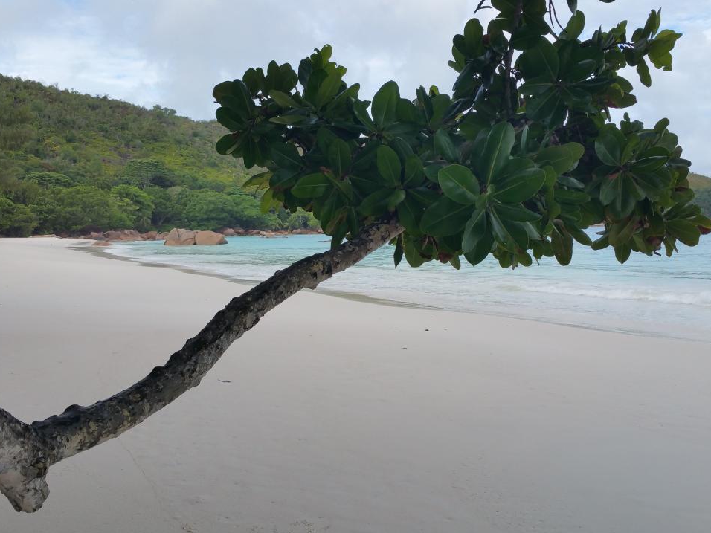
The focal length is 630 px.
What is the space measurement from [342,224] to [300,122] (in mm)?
261

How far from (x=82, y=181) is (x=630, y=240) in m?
63.3

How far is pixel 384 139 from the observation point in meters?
1.40

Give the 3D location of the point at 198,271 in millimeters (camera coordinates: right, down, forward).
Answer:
(-4265, 142, 17133)

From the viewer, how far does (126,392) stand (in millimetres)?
1253

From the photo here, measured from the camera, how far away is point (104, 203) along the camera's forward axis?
51.1 m

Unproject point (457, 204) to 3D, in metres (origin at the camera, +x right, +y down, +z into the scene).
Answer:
(0.18, -0.11, 1.12)

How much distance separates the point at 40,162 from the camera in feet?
195

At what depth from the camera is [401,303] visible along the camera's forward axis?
10.0 meters

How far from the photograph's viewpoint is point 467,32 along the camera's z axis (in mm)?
1559

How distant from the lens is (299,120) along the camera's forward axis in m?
1.44

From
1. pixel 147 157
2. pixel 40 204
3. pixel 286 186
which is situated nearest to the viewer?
pixel 286 186

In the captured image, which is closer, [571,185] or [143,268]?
[571,185]

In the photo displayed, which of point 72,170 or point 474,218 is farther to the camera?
point 72,170

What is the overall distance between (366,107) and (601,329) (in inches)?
277

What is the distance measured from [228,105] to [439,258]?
665 millimetres

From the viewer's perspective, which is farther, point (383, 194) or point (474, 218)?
point (383, 194)

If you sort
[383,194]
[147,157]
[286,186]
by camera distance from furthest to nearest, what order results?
[147,157]
[286,186]
[383,194]

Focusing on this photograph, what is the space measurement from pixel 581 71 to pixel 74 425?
4.05ft

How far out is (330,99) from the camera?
1448mm

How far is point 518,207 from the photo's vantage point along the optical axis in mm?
1059

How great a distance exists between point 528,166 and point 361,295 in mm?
10176

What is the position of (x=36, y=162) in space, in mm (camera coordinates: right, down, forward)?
(-29843, -9747, 58810)
